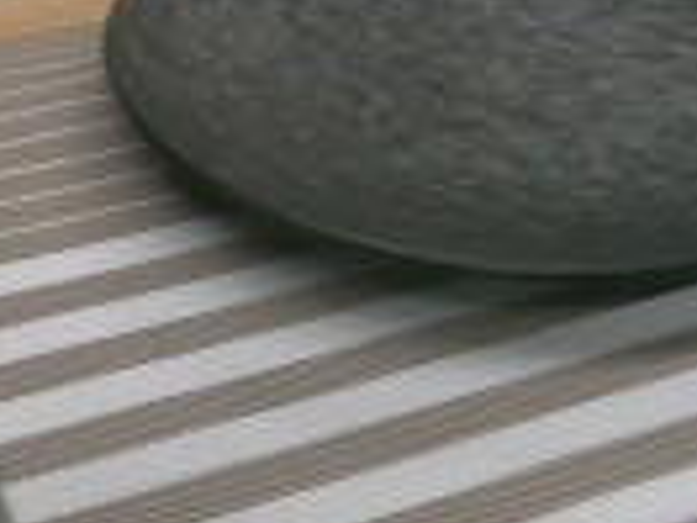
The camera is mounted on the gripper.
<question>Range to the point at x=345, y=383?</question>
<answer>The depth is 0.242m.</answer>
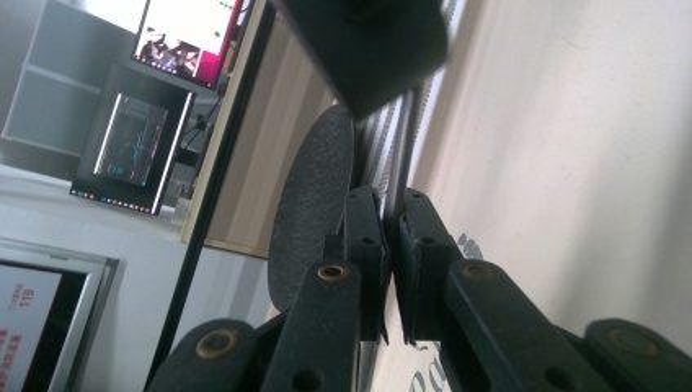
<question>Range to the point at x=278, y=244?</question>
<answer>The depth is 0.413m.</answer>
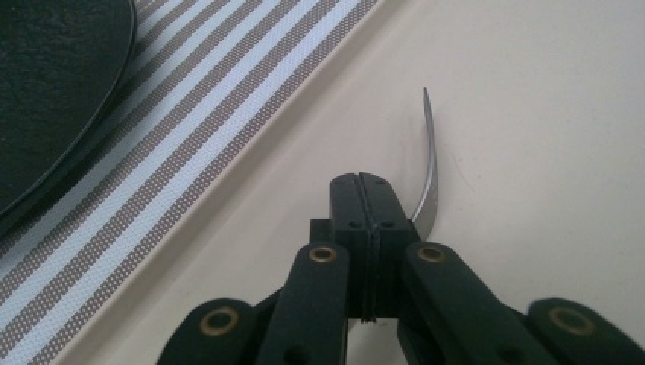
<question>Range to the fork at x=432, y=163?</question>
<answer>The depth is 0.124m.</answer>
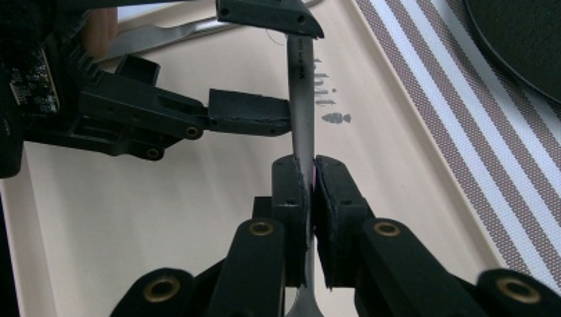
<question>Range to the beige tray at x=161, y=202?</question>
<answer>The depth is 0.196m.</answer>
